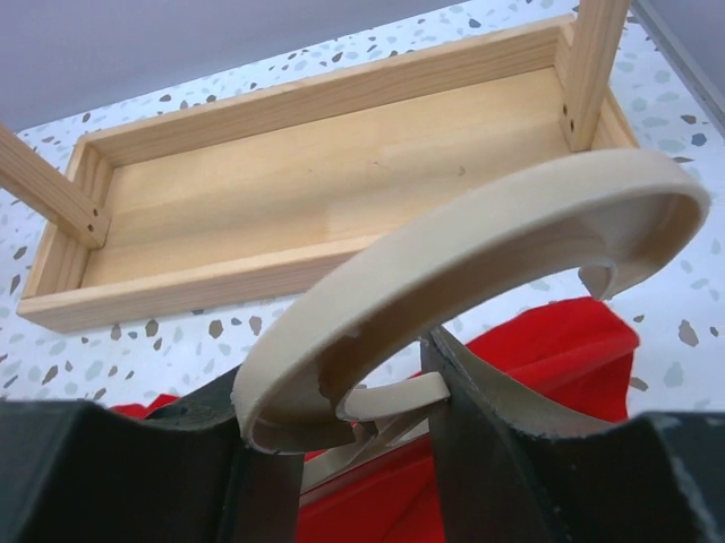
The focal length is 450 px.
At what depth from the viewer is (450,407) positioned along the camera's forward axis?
0.333 ft

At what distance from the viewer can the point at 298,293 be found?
16.38 inches

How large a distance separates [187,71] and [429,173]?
43.3cm

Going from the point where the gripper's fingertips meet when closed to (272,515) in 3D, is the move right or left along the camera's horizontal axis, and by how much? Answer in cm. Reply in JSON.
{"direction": "left", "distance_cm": 1.8}

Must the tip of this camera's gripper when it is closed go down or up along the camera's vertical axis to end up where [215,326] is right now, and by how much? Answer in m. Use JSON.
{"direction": "down", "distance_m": 0.027}

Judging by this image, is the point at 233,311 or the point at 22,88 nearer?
the point at 233,311

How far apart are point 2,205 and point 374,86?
1.681ft

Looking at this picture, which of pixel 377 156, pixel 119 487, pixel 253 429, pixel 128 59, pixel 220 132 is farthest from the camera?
pixel 128 59

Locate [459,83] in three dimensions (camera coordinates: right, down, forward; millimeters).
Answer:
(96, -215, 487)

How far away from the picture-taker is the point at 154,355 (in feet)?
1.38

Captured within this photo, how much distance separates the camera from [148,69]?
639mm

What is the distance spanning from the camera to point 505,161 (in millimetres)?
431

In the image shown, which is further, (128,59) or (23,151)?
(128,59)

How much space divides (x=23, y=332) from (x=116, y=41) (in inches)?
15.89

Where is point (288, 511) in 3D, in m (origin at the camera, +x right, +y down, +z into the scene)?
(-0.019, 0.054, 0.102)

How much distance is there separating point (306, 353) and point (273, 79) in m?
0.59

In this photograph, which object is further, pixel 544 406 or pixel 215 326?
pixel 215 326

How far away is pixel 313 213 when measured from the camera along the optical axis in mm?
453

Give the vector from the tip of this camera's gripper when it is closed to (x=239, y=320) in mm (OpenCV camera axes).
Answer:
(-122, 22, 268)

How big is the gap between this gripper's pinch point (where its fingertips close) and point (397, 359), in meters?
0.23

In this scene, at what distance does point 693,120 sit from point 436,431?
1.488 feet

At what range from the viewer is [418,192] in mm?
435

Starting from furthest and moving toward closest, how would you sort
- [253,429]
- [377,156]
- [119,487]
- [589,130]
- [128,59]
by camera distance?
[128,59] > [377,156] > [589,130] > [253,429] > [119,487]

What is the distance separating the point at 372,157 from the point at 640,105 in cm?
27.2

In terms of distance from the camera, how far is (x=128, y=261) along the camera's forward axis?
1.568 feet

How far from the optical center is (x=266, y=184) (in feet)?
1.59

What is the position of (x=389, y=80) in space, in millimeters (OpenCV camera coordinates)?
(19, -214, 480)
